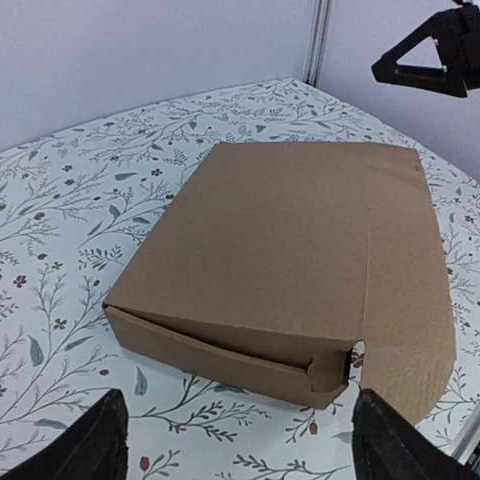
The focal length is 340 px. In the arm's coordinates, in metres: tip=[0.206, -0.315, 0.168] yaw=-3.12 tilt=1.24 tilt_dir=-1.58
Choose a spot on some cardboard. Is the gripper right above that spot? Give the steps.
Cardboard: at (293, 252)
Spot straight below the gripper: (221, 470)
Gap right in the picture ≈ 0.044 m
Gap up in the picture ≈ 0.137 m
Picture right, in the arm's axes = (cos(yaw), sin(yaw)) = (cos(-3.12), sin(-3.12)) = (-1.000, -0.022)
Picture up, in the arm's axes = (-sin(yaw), cos(yaw)) = (0.022, -1.000)
Move = gap right × picture right + gap up × picture up = 0.044 × (-1.000, -0.022) + 0.137 × (0.022, -1.000) = (-0.041, -0.138) m
New position = tip + move = (0.206, -0.315) + (-0.041, -0.138) = (0.165, -0.453) m
Length of the move = √((-0.041)² + (-0.138)²) = 0.144 m
Lined up (within 0.02 m)? 0.144 ≥ 0.02, so no
